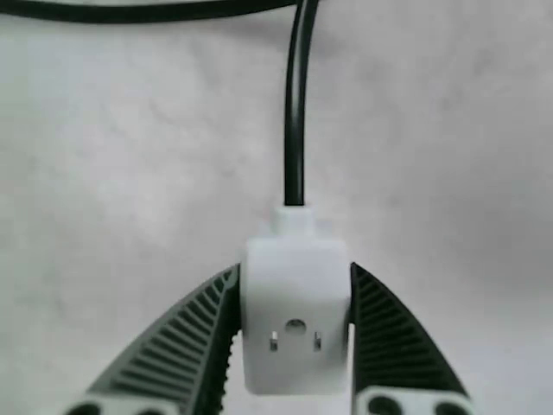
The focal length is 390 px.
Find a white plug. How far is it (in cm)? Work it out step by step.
Position in the image: (295, 272)
Edge pixels: (295, 207), (295, 393)
Apparent size = 393 − 207 = 186 px
Physical size ≈ 5.4 cm
Distance = focal length × physical size ÷ apparent size = 390 × 5.4 ÷ 186 = 11.3 cm
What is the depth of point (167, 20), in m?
0.11
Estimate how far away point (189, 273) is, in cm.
14.4
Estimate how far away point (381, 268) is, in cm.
14.4
